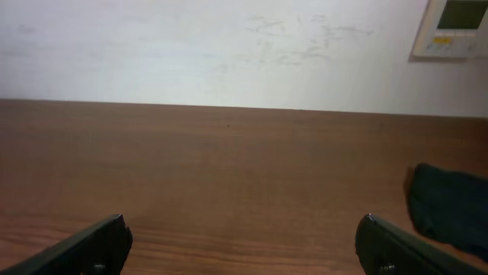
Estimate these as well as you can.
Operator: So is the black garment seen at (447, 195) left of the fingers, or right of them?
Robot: right
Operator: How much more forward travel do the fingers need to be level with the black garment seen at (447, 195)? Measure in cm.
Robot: 21.0
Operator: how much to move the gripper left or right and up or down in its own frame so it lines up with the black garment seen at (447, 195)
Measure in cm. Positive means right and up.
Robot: [29.0, -14.8]
